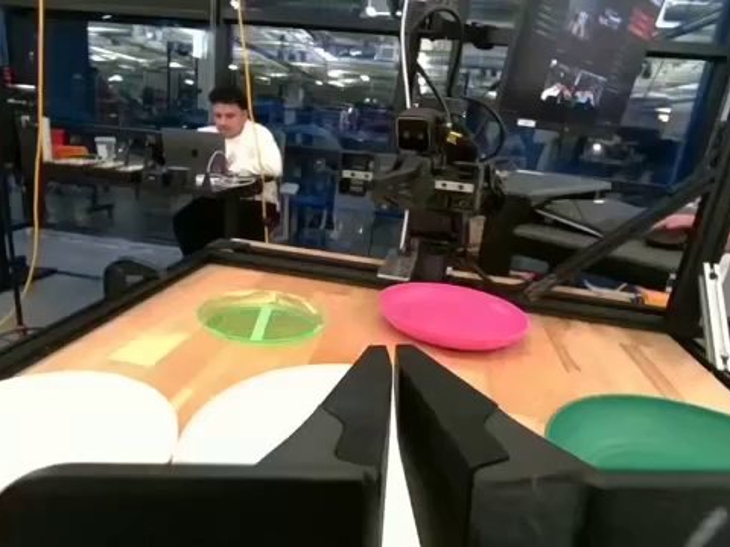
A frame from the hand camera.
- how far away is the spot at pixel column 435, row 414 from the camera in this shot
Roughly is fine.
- Approximately 7 cm
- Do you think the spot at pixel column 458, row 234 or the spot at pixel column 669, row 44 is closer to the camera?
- The spot at pixel column 458, row 234
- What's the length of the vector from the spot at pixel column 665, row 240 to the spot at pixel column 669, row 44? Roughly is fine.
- Approximately 244 cm
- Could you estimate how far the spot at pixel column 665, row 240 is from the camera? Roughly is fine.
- Approximately 92 cm
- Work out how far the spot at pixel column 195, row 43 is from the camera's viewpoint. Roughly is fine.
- Approximately 297 cm
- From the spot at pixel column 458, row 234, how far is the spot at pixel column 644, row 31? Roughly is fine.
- Approximately 83 cm
